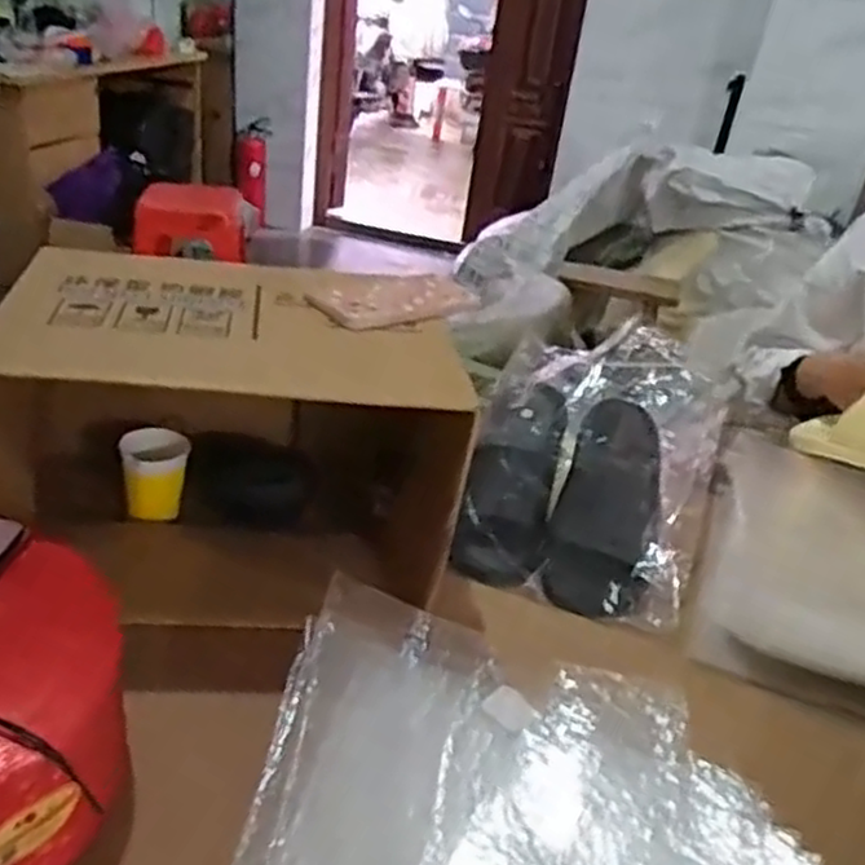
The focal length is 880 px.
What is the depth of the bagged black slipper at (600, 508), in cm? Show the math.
Edge pixels: (620, 398), (589, 618)
Real span across the line of sight ≈ 23.5 cm
Span in the image = √((620 − 589)² + (618 − 398)²) = 222 px
Distance from the camera = focal length × real span / span in the image = 880 × 23.5 / 222 = 93.2 cm
